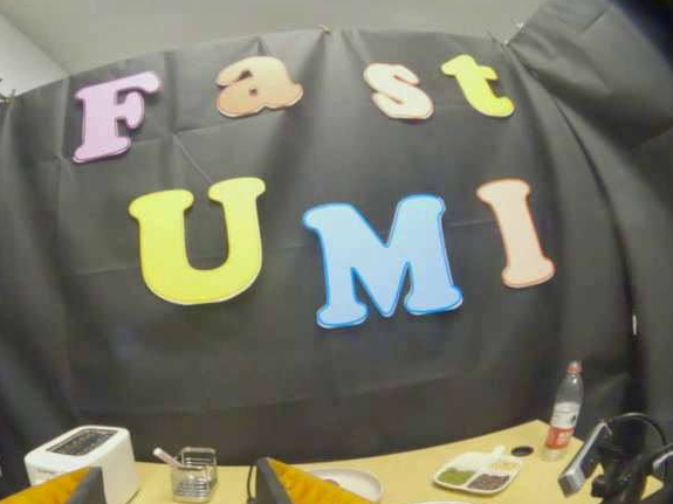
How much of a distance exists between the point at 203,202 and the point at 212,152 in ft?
0.553

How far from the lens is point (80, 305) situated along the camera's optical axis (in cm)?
77.3

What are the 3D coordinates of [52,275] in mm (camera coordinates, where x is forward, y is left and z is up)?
(780, 744, -59)

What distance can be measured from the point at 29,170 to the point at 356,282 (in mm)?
1047

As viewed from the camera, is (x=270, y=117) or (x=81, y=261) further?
(x=270, y=117)

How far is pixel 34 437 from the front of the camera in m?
0.651

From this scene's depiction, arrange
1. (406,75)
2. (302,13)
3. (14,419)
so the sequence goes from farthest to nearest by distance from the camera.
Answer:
(302,13)
(406,75)
(14,419)

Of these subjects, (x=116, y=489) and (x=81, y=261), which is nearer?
(x=116, y=489)

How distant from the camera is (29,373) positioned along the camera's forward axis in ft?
2.274

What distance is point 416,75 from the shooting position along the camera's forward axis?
1072 mm

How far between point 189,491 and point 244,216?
0.715 metres

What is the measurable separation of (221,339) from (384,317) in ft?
1.304

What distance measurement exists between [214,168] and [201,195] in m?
0.093

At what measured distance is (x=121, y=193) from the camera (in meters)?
0.865

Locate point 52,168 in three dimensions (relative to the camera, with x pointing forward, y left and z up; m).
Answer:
(0.861, 0.817, 0.318)

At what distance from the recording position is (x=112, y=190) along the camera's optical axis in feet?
2.836

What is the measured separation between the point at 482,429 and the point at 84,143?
1483mm

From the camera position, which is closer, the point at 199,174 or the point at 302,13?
the point at 199,174

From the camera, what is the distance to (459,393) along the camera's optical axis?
0.892m

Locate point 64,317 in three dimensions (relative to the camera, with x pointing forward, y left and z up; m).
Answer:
(0.758, 0.685, -0.189)

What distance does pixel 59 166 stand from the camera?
865 millimetres

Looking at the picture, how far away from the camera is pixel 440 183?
0.993 meters

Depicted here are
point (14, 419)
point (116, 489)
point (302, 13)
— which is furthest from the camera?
point (302, 13)
